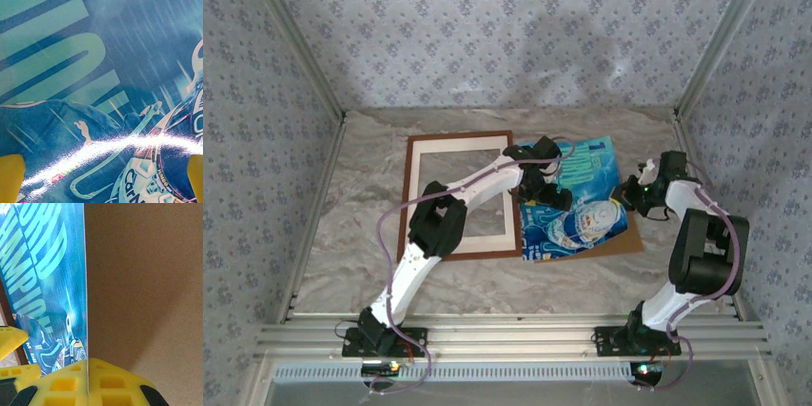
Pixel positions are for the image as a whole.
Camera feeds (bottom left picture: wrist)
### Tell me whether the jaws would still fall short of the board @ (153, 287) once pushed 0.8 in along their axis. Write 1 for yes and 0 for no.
1

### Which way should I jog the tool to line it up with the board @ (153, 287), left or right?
right

